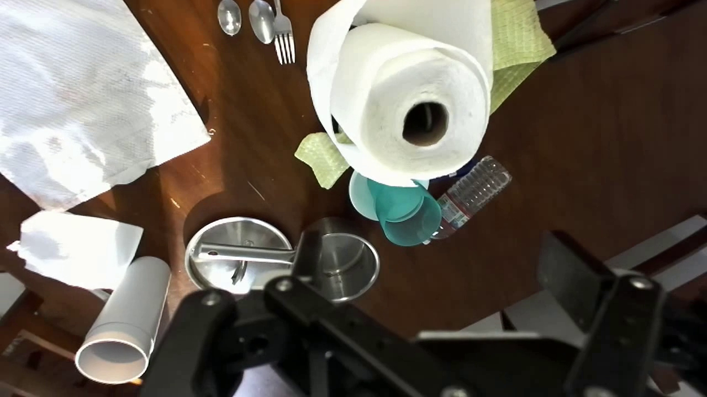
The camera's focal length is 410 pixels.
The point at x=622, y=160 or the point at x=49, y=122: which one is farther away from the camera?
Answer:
point at x=622, y=160
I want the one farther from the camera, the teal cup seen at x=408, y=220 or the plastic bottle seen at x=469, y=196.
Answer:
plastic bottle
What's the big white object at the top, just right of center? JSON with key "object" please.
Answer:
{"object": "paper towel roll"}
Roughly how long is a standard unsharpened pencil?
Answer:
It's about 19 cm (7.5 inches) long.
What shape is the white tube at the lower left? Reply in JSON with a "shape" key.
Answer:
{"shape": "hollow cylinder"}
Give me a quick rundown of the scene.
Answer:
A dark brown wooden table is seen from above, with household and kitchen items spread over it. There are metal utensils, paper goods, cookware, cups, a clear bottle and a white tube. Black gripper hardware covers part of the bottom edge.
